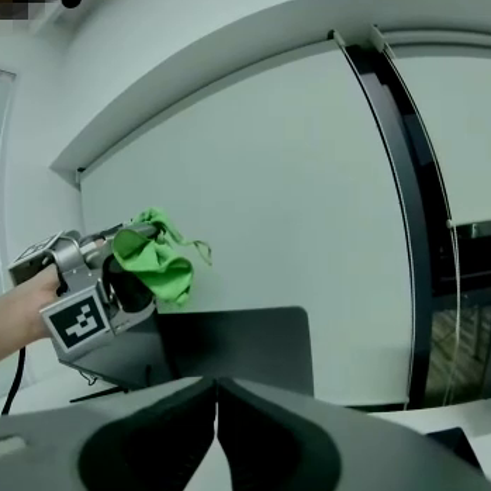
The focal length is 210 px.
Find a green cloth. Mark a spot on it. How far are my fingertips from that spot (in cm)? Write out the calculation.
Where the fingertips would meet: pixel (203, 372), depth: about 10.7 cm
Green cloth: pixel (154, 260), depth: about 23.5 cm
Forward = object depth - fingertip depth = 23.5 - 10.7 = 12.8 cm
Right of the fingertips: about -6.4 cm
Down from the fingertips: about -6.6 cm
Straight-line distance = sqrt(forward^2 + right^2 + down^2) = sqrt(12.8^2 + (-6.4)^2 + (-6.6)^2) = 15.8 cm
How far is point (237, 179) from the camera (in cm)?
60.6
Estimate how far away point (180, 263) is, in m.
0.26
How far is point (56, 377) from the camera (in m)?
0.77
